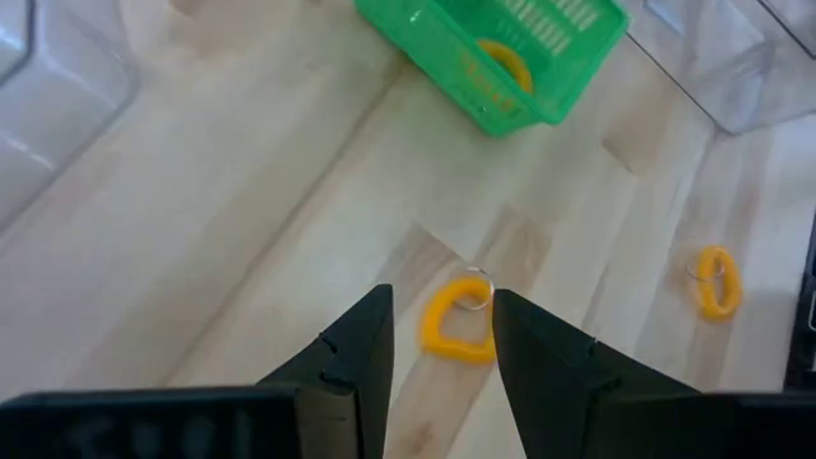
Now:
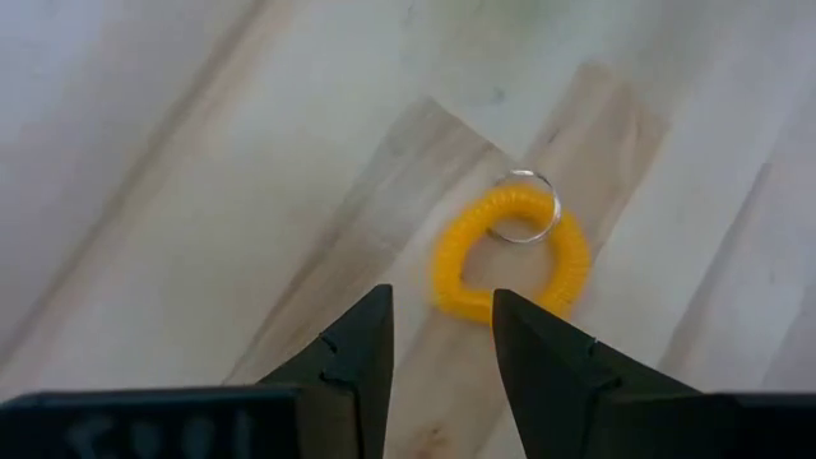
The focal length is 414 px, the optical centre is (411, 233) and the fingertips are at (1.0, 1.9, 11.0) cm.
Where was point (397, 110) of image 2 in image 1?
[400, 233]
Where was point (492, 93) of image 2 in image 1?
[453, 223]
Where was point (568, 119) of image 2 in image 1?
[496, 237]
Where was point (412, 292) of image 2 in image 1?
[407, 342]
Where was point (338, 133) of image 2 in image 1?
[366, 247]
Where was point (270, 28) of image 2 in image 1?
[333, 185]
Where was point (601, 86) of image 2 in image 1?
[513, 218]
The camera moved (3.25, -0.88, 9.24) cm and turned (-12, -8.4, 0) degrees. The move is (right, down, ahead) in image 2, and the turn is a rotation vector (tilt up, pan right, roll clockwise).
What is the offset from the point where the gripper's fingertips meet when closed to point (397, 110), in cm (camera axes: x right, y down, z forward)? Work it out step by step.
Match in image 1: (400, 233)
Lens distortion: small
Corrected for the turn = (400, 233) rotated by (12, 8.4, 0) degrees = (462, 145)
Shift in x = 462 − 397 = 65 px
Pixels from centre = 462 − 411 = 51 px
Depth = (focal length × move right − pixels from centre × move ahead) ÷ shift = (414 × 3.25 − 51 × 9.24) ÷ 65 = (1345.5 − 471.24) ÷ 65 = 874.26 ÷ 65 = 13.5 cm
Right of the camera = (x − centre x) × depth ÷ focal length = (397 − 411) × 13.5 ÷ 414 = -0.5 cm
Down from the camera = (y − centre y) × depth ÷ focal length = (110 − 233) × 13.5 ÷ 414 = -4.0 cm
From the fingertips = (right, down, depth) − fingertips = (-0.5, -4.0, 13.5) − (1.0, 1.9, 11.0) = (-1.5, -5.9, 2.5) cm
Between the fingers? no
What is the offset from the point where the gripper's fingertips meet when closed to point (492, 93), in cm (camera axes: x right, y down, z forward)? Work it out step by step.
Match in image 1: (453, 223)
Lens distortion: small
Corrected for the turn = (453, 223) rotated by (12, 8.4, 0) degrees = (518, 133)
Shift in y = 133 − 93 = 40 px
Pixels from centre = 133 − 233 = -100 px
Depth = (focal length × move down − pixels from centre × move ahead) ÷ shift = (414 × (-0.88) − (-100) × 9.24) ÷ 40 = (-364.32 − (-924)) ÷ 40 = 559.68 ÷ 40 = 14.0 cm
Right of the camera = (x − centre x) × depth ÷ focal length = (492 − 411) × 14.0 ÷ 414 = 2.7 cm
Down from the camera = (y − centre y) × depth ÷ focal length = (93 − 233) × 14.0 ÷ 414 = -4.7 cm
From the fingertips = (right, down, depth) − fingertips = (2.7, -4.7, 14.0) − (1.0, 1.9, 11.0) = (1.7, -6.6, 3.0) cm
Between the fingers? no
